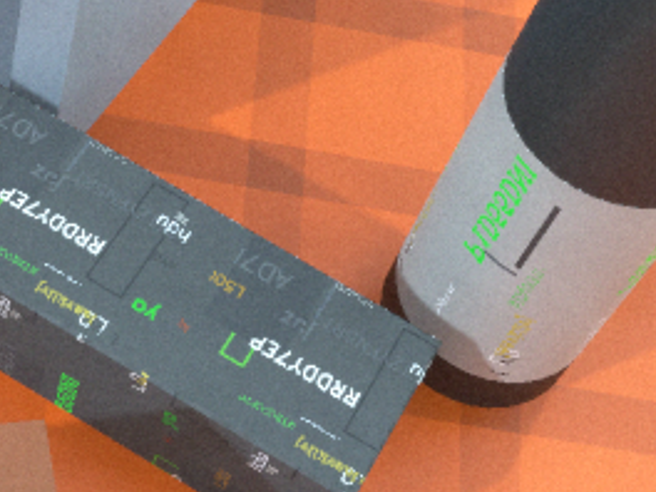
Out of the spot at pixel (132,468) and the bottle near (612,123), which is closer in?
The bottle near (612,123)
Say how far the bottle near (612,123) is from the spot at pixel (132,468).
14 cm
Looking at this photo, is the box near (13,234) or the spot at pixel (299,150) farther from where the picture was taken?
The spot at pixel (299,150)
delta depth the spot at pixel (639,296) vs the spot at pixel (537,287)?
8 cm
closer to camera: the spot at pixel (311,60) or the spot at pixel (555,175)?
The spot at pixel (555,175)
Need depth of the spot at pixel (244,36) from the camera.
47 cm
